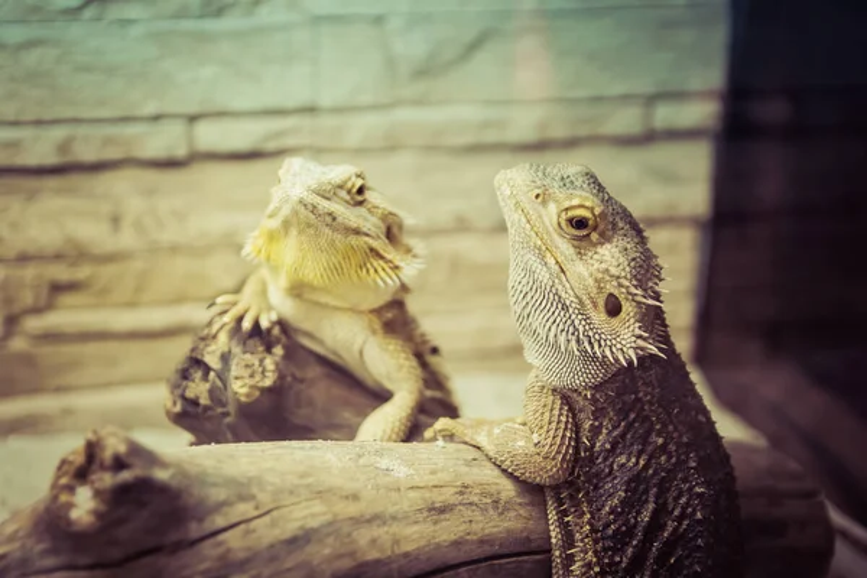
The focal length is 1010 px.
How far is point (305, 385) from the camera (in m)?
0.309
